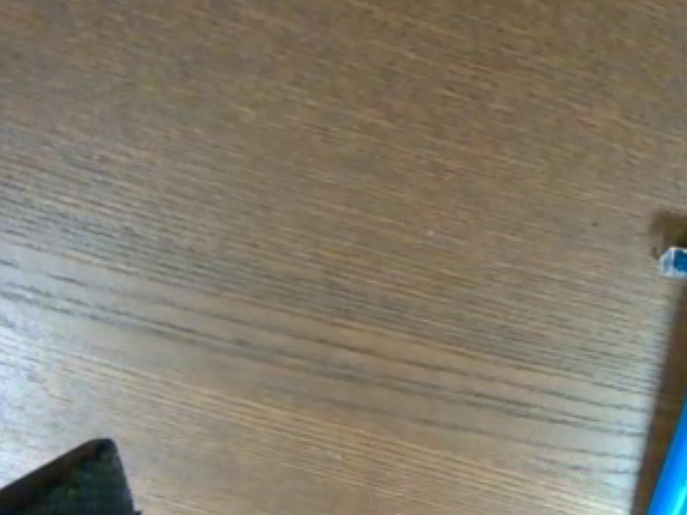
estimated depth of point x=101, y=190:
0.228 m
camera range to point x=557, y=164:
0.196 m
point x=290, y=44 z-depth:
0.200 m
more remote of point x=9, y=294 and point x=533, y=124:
point x=9, y=294
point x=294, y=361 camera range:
0.237 m
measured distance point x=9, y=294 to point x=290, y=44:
0.124 m
